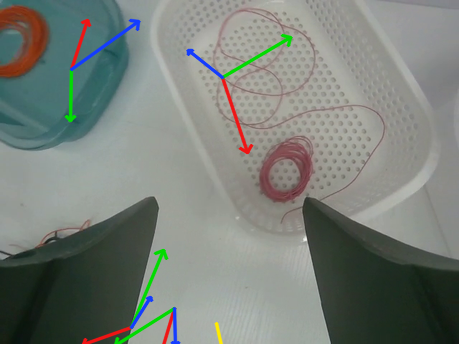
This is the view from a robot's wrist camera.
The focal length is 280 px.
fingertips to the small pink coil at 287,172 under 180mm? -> no
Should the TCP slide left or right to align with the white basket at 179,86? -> Left, judging by the image.
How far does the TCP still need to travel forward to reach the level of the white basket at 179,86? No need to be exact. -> The white basket at 179,86: 225mm.
